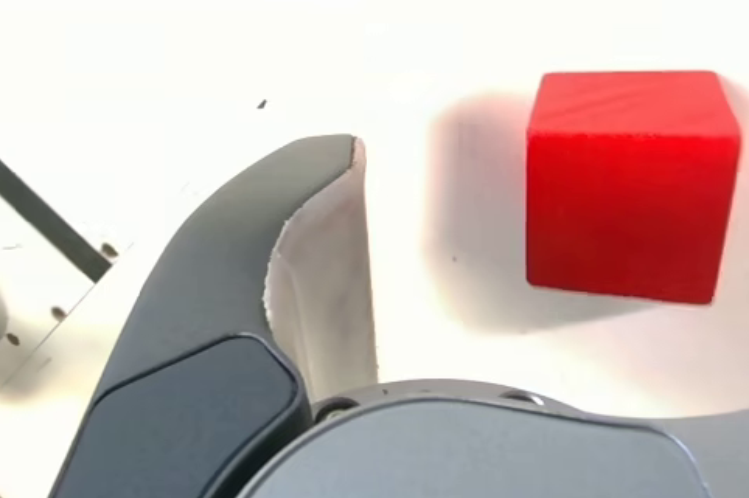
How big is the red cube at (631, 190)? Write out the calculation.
True size ≈ 5.2 cm
Edges: (626, 294), (638, 71)
Apparent size = √((638 - 626)² + (294 - 71)²) = 223 px
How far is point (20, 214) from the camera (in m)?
0.27
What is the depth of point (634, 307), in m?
0.18
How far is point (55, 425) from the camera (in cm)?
35.6
